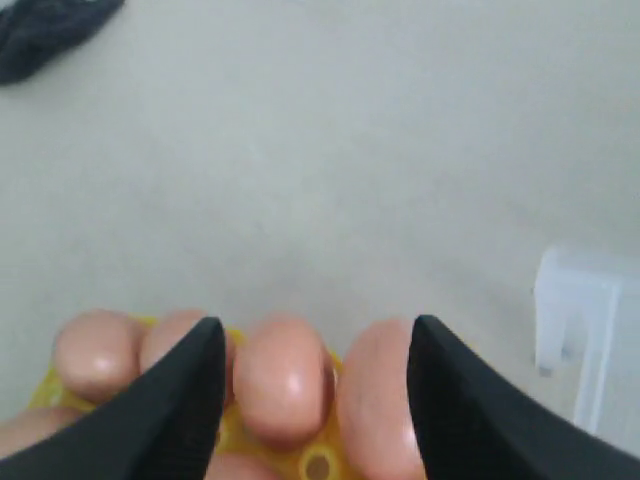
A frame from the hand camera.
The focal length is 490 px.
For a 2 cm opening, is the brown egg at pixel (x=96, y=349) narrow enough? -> no
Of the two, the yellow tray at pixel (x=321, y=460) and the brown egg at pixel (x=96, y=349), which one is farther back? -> the brown egg
